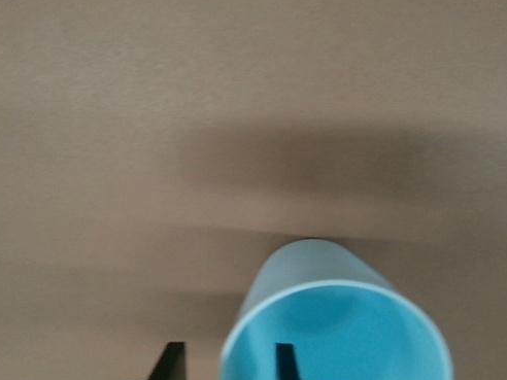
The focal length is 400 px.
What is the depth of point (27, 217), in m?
0.207
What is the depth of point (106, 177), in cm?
20.0
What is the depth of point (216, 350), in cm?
22.3
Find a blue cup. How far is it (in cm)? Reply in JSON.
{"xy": [366, 344], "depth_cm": 19.4}
